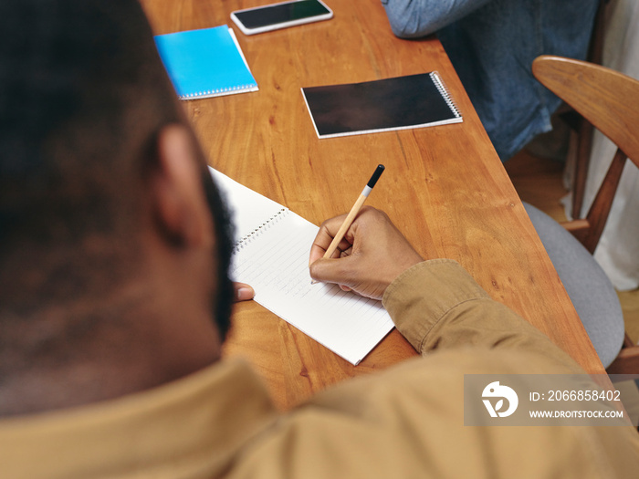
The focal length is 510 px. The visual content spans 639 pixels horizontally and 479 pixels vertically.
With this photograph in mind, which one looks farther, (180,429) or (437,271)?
(437,271)

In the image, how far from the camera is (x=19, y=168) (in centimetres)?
22

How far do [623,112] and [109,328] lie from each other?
93 centimetres

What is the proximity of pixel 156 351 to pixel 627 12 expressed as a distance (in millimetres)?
1638

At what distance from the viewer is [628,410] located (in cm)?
121

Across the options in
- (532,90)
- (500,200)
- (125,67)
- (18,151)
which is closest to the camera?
(18,151)

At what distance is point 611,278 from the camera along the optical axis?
159 cm

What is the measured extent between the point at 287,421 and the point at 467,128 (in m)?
0.72

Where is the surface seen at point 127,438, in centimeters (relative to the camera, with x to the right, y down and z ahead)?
(-10, 10, 26)

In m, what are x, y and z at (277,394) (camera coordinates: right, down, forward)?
(-0.05, 0.17, 0.57)

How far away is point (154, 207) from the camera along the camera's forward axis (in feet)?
0.90

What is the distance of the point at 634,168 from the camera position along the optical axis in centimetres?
143

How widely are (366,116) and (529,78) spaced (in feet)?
2.05

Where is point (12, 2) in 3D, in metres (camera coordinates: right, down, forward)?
(-0.14, -0.11, 0.23)

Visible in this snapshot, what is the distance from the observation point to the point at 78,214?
0.24 m

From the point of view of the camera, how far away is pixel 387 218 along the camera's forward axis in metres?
0.71

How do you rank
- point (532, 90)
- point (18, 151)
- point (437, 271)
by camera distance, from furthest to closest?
point (532, 90) > point (437, 271) > point (18, 151)

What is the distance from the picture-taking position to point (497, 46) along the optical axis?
4.17 ft

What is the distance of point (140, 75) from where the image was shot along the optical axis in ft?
0.91

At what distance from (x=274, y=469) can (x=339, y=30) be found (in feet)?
3.34

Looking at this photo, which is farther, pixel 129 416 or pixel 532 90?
pixel 532 90

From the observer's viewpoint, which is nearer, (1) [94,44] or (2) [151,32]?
(1) [94,44]

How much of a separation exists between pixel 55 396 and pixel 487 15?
1286mm
